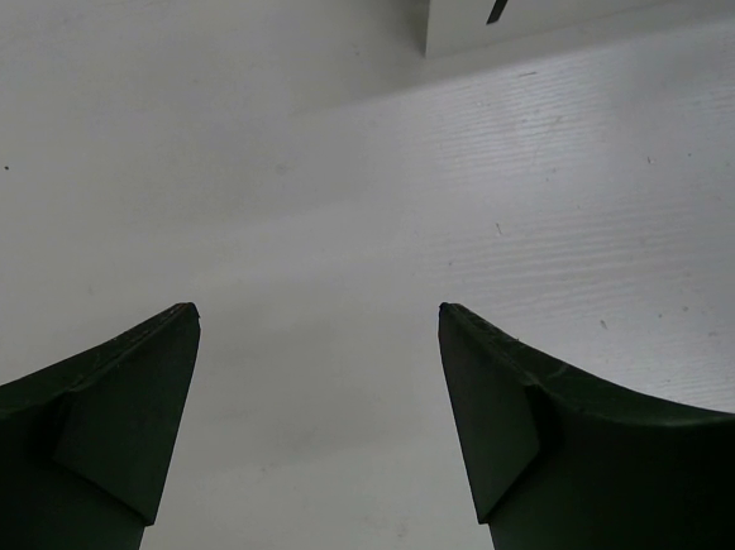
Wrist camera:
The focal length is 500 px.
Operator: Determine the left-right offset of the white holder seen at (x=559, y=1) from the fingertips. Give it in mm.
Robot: right 112 millimetres
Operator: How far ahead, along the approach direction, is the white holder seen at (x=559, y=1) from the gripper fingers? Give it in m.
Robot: 0.156 metres
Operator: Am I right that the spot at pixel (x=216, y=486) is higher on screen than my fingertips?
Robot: no
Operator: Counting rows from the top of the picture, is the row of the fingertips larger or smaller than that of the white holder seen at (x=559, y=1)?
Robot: larger
